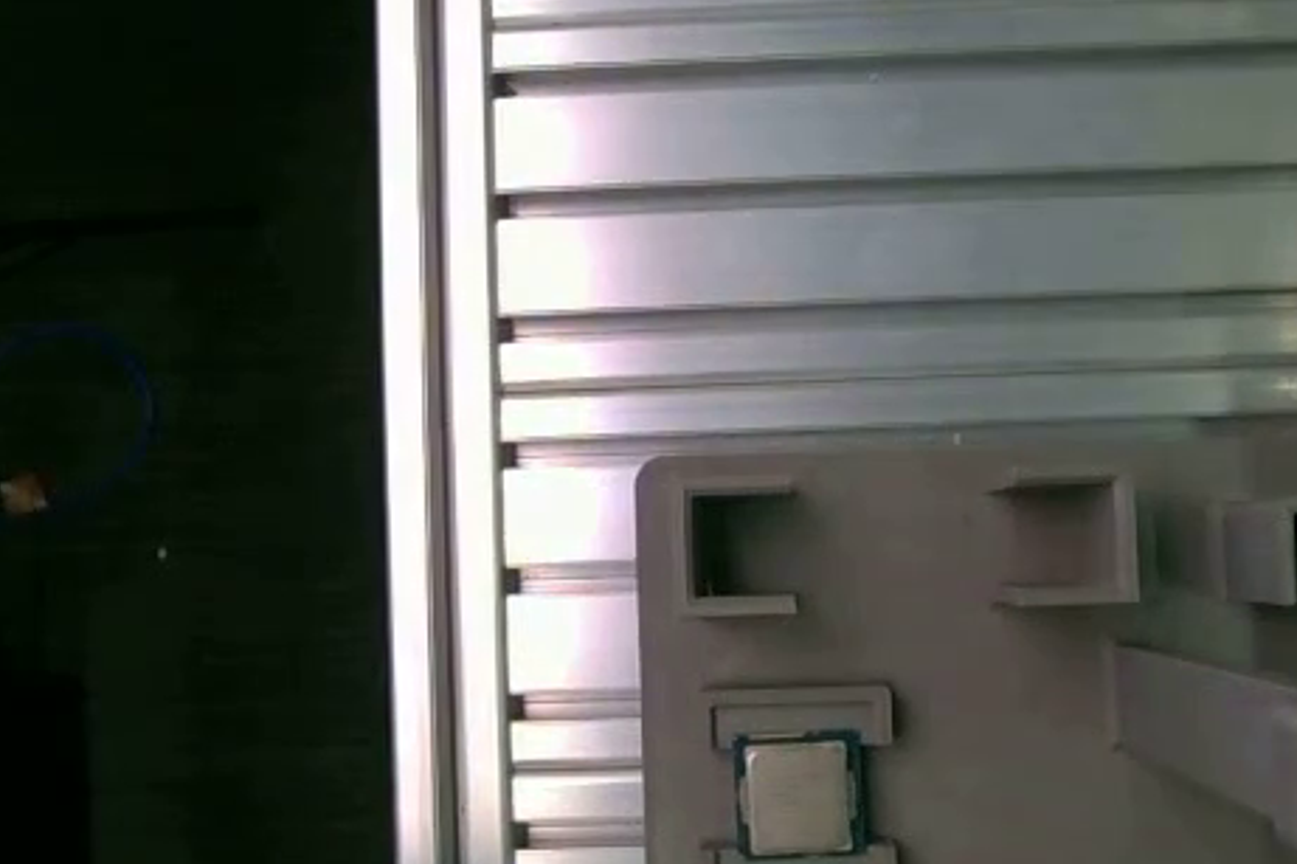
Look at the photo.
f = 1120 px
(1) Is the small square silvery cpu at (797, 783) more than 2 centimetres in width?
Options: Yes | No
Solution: Yes
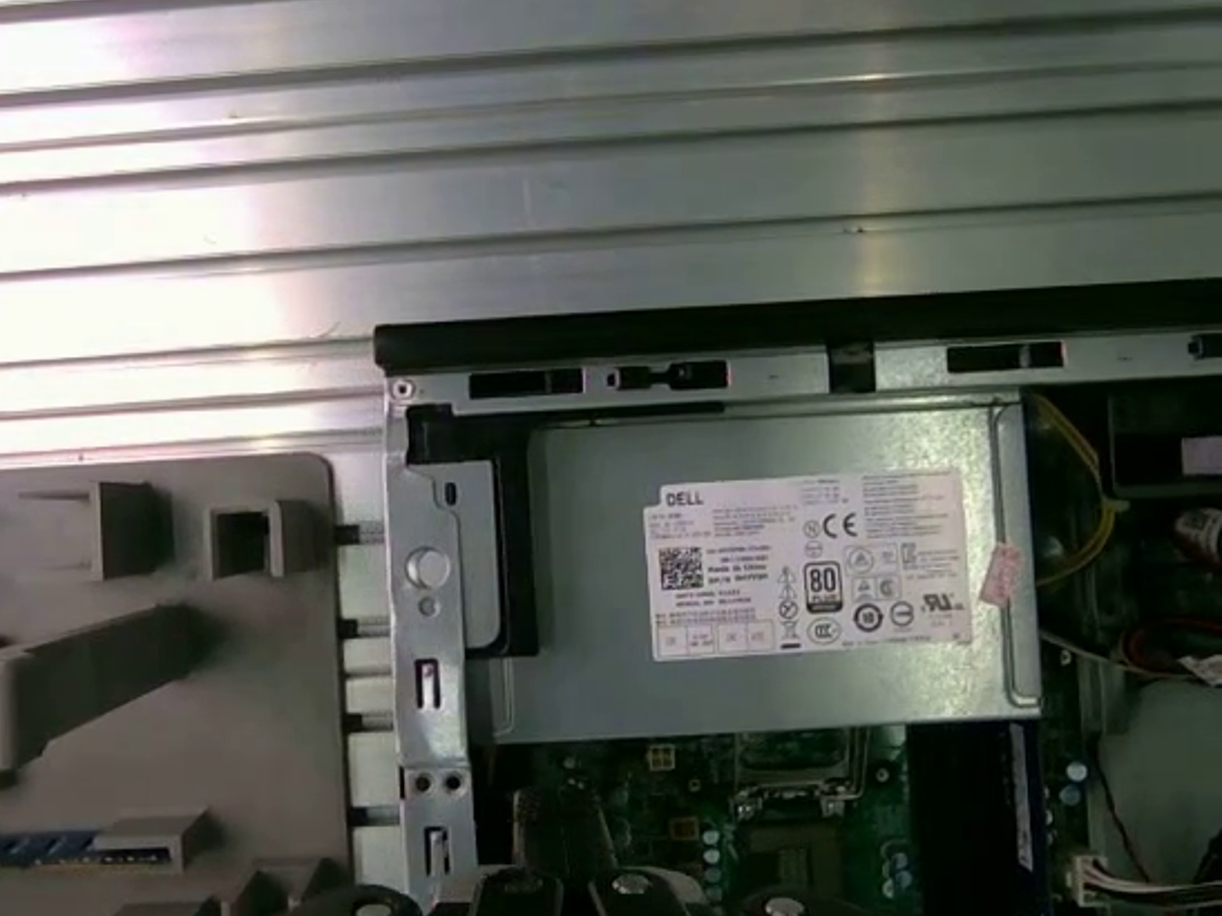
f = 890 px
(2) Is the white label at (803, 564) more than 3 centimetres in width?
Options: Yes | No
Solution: Yes
